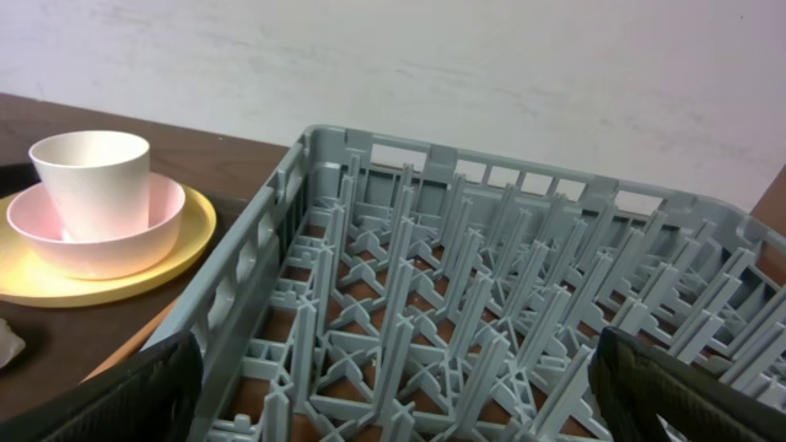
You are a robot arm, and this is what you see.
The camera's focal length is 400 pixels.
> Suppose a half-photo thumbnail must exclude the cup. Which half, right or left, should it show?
right
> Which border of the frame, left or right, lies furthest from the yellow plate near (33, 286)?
right
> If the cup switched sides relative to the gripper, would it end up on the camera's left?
no
